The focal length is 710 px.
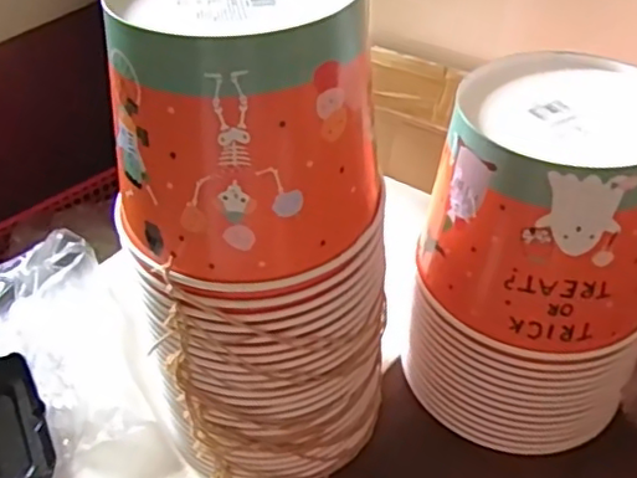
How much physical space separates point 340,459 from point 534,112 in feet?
0.885

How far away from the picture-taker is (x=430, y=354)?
1.737ft

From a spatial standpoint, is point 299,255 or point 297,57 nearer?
point 297,57

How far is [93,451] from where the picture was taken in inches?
20.09

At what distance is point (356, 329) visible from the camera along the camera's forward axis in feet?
1.458

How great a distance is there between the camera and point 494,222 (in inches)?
16.78

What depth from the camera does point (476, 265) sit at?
451mm

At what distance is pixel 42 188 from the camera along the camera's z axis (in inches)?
55.76

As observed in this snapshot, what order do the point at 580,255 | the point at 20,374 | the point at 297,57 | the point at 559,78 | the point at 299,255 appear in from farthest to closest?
1. the point at 20,374
2. the point at 559,78
3. the point at 580,255
4. the point at 299,255
5. the point at 297,57

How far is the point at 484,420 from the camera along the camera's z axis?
1.694 ft

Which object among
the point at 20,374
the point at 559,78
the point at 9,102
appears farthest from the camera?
the point at 9,102

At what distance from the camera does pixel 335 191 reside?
37.1 cm

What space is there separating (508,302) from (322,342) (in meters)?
0.118

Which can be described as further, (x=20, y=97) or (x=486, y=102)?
(x=20, y=97)

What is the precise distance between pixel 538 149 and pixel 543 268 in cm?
7.3

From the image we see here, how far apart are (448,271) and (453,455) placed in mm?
143

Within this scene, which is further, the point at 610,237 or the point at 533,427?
the point at 533,427

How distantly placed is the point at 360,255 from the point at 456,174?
0.265 feet

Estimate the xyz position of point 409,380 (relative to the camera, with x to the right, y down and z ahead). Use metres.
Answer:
(0.070, 0.111, 0.571)

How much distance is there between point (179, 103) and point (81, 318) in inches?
11.65

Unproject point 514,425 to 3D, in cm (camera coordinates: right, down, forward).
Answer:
(13.5, 12.9, 51.2)

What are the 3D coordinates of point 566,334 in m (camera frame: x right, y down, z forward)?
(0.151, 0.058, 0.451)

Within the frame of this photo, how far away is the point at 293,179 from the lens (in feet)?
1.151
